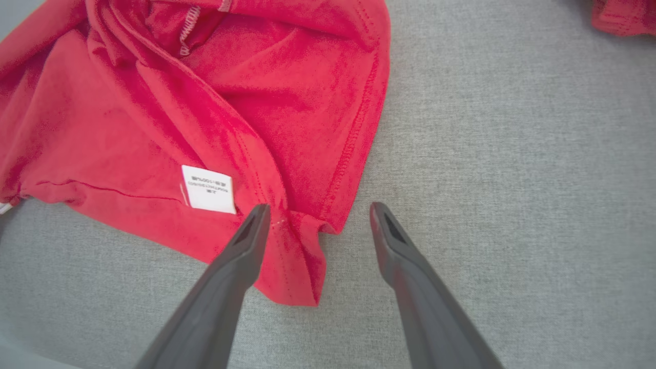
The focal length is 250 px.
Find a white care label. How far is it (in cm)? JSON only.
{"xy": [208, 183], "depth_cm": 13.2}
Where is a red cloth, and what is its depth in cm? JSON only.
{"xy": [256, 109], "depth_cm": 16.7}
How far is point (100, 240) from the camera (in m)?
0.173
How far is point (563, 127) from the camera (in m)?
0.140
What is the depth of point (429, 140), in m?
0.149
